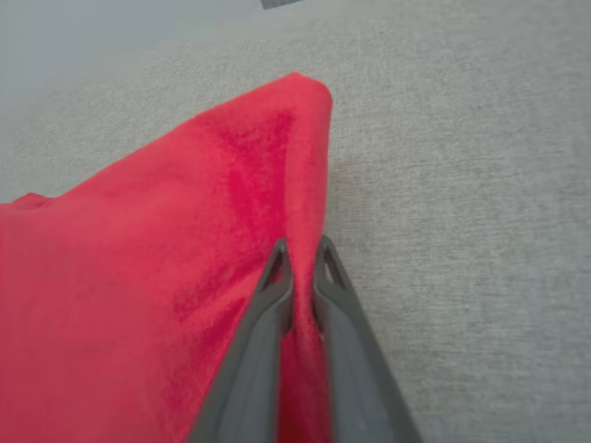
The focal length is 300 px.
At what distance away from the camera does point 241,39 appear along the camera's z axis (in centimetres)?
25.6

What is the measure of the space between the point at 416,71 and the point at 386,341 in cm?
15.2

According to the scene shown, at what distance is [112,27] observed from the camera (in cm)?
60.0

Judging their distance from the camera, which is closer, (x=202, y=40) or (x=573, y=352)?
(x=573, y=352)

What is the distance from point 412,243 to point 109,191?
6.20 inches

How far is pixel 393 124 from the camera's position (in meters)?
0.162

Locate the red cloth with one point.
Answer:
(113, 277)

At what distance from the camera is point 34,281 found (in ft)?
0.504

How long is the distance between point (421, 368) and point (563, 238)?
0.075 meters

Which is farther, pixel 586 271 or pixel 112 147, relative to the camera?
pixel 112 147

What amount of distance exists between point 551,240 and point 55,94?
0.431 m

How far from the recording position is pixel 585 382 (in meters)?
0.096

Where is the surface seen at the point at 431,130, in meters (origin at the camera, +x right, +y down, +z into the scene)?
(0.069, -0.046, 0.154)

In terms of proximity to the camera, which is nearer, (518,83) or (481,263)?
(481,263)

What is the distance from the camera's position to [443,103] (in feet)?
0.527

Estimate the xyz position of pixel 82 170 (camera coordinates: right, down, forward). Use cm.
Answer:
(-15.6, -3.8, 21.7)

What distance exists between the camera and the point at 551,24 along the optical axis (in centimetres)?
17.2

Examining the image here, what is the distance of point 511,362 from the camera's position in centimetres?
10.3
